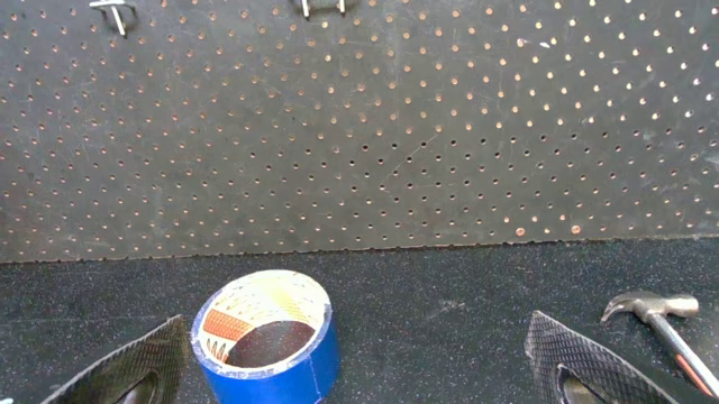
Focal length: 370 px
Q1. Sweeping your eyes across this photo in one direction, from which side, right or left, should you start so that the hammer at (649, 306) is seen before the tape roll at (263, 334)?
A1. right

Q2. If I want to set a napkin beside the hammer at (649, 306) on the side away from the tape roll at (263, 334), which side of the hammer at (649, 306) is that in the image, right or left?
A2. right

